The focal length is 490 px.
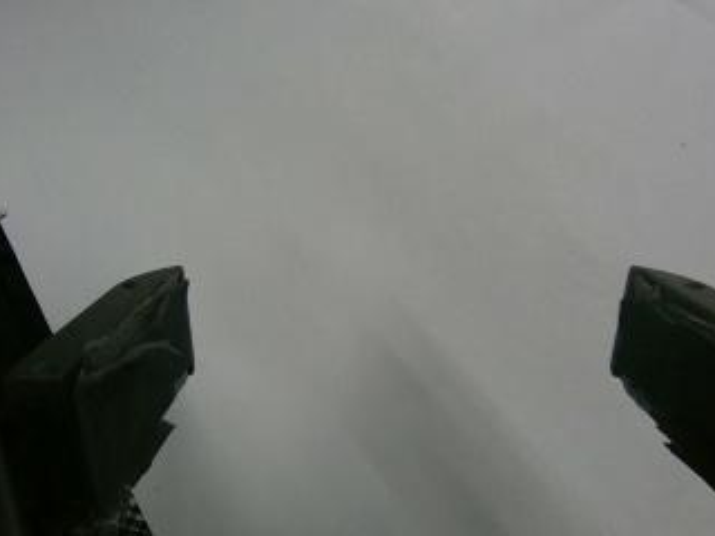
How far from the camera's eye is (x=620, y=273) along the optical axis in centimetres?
16.2

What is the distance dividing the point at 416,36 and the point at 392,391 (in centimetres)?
14.9

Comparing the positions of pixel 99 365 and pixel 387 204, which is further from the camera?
pixel 387 204

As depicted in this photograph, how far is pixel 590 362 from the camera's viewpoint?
150 millimetres

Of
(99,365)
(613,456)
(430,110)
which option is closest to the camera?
(99,365)

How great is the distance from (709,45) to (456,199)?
5.35 inches

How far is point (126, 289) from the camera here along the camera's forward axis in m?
0.083

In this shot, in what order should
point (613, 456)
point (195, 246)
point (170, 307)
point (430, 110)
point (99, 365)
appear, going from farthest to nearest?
point (430, 110)
point (195, 246)
point (613, 456)
point (170, 307)
point (99, 365)

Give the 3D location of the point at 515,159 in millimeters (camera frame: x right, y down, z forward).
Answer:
(59, -40, 180)

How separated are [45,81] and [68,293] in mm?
97

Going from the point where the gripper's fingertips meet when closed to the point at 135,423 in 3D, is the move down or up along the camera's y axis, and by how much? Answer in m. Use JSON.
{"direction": "down", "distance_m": 0.017}

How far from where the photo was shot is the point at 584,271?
0.162m

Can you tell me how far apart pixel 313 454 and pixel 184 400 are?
42 mm

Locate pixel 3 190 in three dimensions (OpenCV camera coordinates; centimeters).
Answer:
(-12.9, -2.8, 17.5)

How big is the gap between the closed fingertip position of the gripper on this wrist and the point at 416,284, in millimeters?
49

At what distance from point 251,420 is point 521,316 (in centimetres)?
9.0

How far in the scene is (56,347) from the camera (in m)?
0.064

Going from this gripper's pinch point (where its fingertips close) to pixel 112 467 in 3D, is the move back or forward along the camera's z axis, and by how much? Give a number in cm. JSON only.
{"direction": "back", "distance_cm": 4.6}

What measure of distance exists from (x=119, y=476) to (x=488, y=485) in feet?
0.338

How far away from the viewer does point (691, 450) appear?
7.5cm

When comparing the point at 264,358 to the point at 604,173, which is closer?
the point at 264,358

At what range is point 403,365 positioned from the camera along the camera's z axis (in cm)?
15.0

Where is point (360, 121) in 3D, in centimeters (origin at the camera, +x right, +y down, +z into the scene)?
(0.1, -5.7, 18.8)

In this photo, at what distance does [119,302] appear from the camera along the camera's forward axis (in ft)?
0.252

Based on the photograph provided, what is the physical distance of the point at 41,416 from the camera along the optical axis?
2.30 inches

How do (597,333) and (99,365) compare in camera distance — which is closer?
(99,365)

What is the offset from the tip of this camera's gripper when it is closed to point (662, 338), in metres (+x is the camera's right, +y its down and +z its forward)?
(0.041, 0.005, -0.033)
